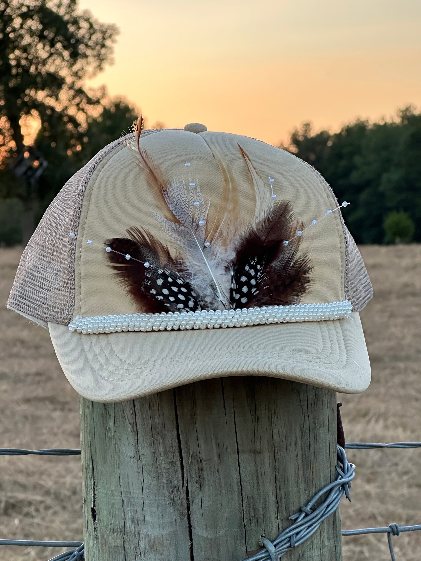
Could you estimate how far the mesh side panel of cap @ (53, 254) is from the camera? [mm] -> 500 mm.
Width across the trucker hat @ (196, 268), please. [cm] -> 19.5 cm.
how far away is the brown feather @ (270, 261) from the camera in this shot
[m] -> 0.482 m.
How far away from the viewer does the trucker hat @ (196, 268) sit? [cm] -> 47.3 cm.
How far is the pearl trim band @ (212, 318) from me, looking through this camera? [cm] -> 45.7 cm.
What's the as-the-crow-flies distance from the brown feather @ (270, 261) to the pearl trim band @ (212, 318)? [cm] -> 5.1 cm.
